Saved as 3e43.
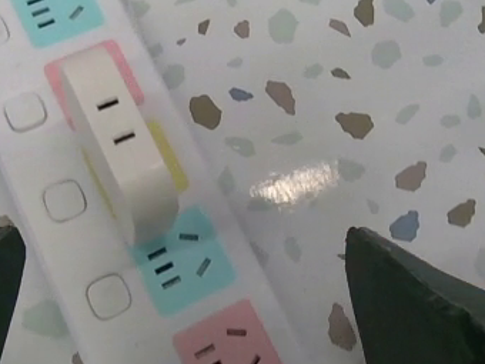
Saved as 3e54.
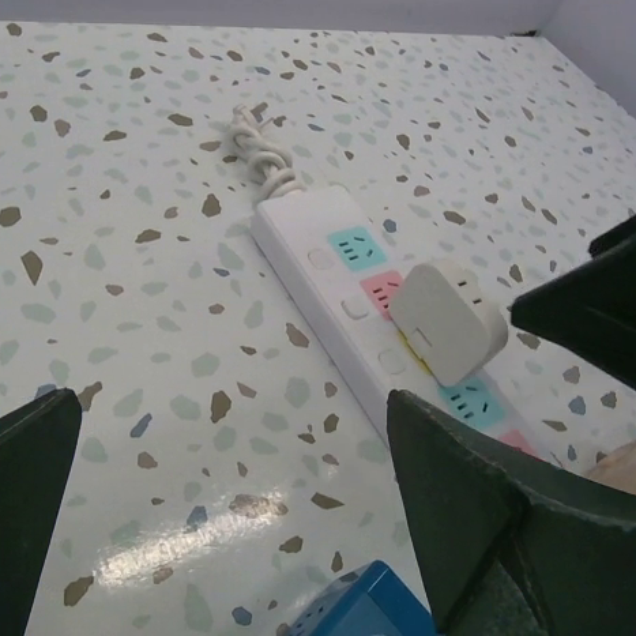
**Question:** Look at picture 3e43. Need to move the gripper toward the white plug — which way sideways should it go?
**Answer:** Left.

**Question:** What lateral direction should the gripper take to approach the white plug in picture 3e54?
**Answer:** Right.

